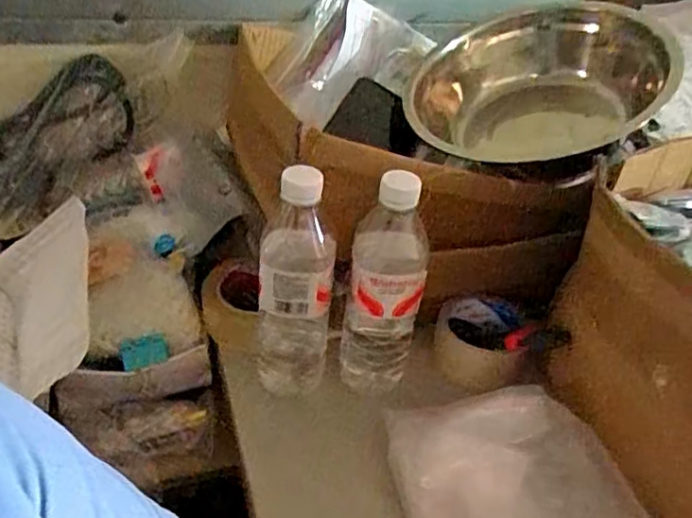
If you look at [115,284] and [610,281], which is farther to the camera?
[115,284]

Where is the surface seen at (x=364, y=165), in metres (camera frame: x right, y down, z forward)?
(0.015, -0.077, 0.512)

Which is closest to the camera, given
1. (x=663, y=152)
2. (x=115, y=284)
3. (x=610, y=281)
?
(x=610, y=281)

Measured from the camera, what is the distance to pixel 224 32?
73.8 cm

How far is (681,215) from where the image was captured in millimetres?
509

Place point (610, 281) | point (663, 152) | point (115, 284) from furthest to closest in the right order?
point (115, 284)
point (663, 152)
point (610, 281)

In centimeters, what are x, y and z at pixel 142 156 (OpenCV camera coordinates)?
(-23.2, -11.7, 70.9)

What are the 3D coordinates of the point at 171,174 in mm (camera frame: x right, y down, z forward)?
(-197, -95, 703)

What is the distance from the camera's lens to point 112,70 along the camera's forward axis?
0.677 metres

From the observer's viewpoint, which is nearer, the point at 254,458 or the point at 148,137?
the point at 254,458

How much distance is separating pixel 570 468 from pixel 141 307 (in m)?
0.428

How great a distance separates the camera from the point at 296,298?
513 millimetres

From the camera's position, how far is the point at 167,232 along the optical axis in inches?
27.81

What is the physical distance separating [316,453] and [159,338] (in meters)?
0.190

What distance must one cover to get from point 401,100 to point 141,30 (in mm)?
298

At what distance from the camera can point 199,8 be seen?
2.385ft

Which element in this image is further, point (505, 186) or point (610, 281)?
point (505, 186)

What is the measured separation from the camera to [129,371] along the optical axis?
614 millimetres

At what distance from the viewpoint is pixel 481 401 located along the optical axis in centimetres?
52.6

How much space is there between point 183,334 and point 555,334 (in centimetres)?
35.2

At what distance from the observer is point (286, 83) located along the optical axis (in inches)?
28.98

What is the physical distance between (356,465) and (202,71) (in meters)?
0.457

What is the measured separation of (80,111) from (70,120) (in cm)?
1.5
